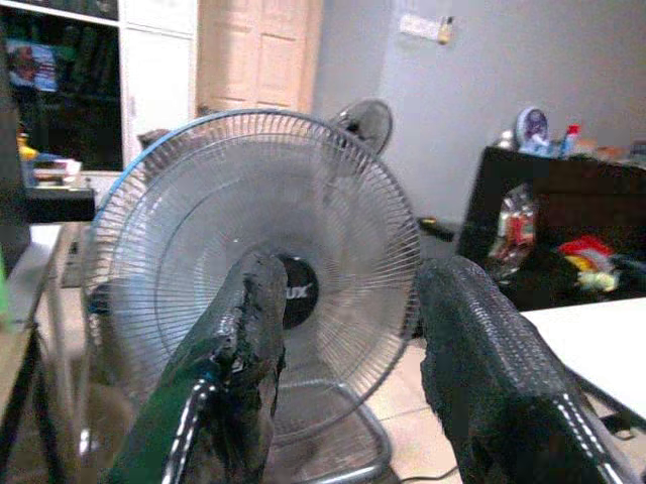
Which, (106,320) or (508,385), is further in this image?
(106,320)

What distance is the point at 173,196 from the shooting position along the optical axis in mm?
414

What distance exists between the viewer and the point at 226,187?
428mm

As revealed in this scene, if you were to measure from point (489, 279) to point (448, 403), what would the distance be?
25 mm

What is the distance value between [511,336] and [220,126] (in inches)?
16.10

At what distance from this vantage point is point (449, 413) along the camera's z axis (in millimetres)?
75

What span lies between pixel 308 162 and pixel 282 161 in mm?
30

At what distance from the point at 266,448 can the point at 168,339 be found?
1.243 ft

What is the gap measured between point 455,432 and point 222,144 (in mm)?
401

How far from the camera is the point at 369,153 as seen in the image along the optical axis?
474 millimetres

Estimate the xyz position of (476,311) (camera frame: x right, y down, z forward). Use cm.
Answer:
(2.6, 1.2, 7.0)

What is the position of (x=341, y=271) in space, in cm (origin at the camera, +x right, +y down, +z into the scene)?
(2.1, 3.9, 48.0)

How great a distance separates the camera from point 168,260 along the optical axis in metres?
0.412

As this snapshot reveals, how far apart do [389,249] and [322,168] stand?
0.419 ft

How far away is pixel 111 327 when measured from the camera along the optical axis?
0.402 meters

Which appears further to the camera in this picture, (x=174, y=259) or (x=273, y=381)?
(x=174, y=259)

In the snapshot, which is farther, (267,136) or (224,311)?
(267,136)

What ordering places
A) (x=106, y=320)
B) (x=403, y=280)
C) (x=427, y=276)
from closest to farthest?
1. (x=427, y=276)
2. (x=106, y=320)
3. (x=403, y=280)

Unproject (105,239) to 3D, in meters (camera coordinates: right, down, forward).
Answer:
(-0.213, 0.001, 0.399)

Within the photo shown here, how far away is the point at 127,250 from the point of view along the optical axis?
40.3 cm

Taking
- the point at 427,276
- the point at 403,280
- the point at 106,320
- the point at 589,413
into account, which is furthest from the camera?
the point at 403,280

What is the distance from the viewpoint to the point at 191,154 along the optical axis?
420 mm

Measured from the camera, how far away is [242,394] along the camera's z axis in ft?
0.200
